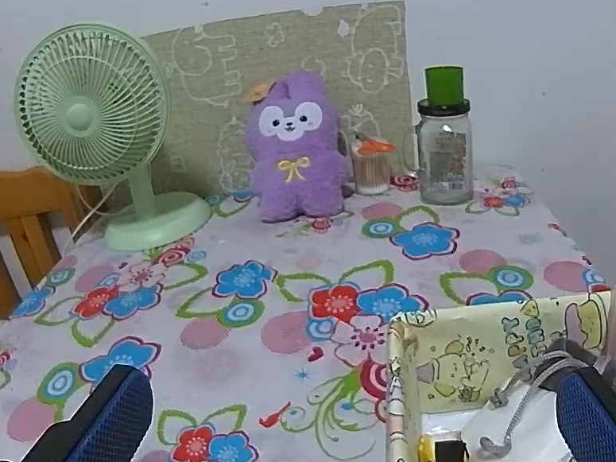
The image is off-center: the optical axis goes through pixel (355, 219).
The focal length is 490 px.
With axes x right, y down, z forward, give the vector in cm that goes from the camera to the green desk fan. -> (-31.2, -17.2, 50.2)
From the gripper camera's point of view, where exactly is the purple plush toy? Please answer with x, y, z in cm using the axes x right, y down, z forward. -> (-8.4, -14.8, 66.9)
